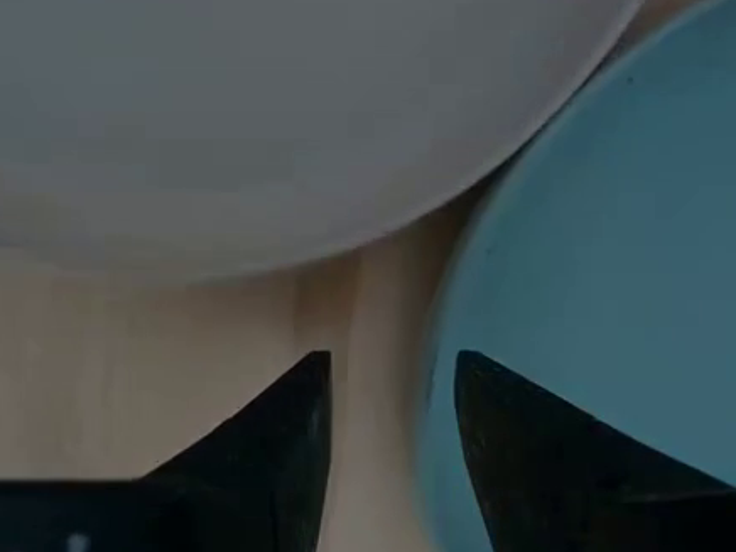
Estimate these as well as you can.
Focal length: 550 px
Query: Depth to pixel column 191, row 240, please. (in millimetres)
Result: It's about 112 millimetres away.
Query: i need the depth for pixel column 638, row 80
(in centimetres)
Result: Depth: 11.6 centimetres.
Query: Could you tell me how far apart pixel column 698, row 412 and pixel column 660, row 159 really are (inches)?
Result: My estimate is 2.8 inches.
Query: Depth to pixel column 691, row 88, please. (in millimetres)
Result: It's 120 millimetres away.
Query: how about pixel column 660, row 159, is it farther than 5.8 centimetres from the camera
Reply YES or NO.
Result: YES
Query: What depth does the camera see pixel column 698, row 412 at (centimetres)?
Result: Around 14.7 centimetres.
